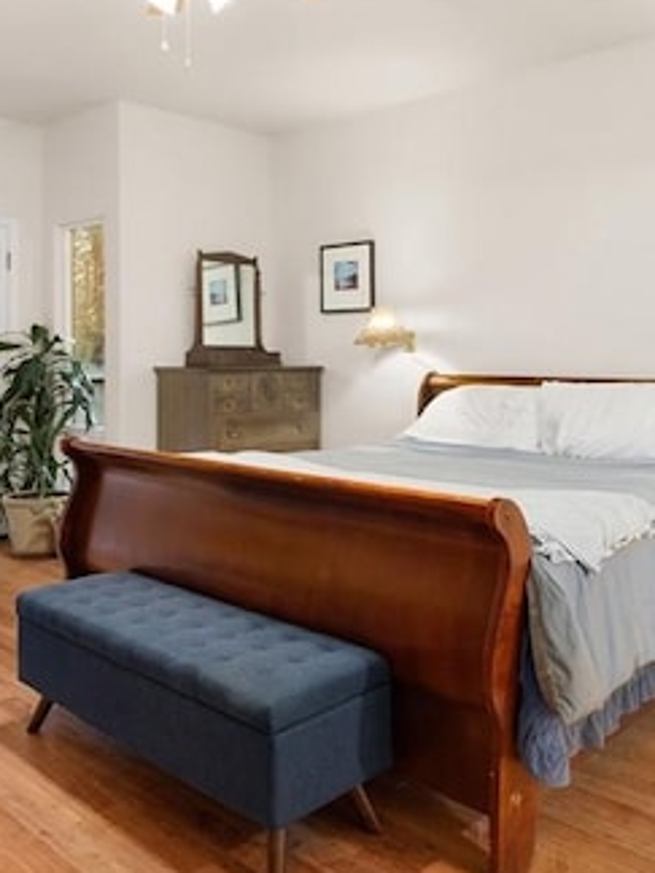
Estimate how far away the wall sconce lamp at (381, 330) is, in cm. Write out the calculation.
Edge pixels: (354, 337), (416, 337)
Actual span ~ 35.5 cm
Span in pixels = 416 - 354 = 62 px
Focal length ~ 820 px
Distance = focal length * actual span / span in pixels = 820 * 35.5 / 62 = 469.5 cm
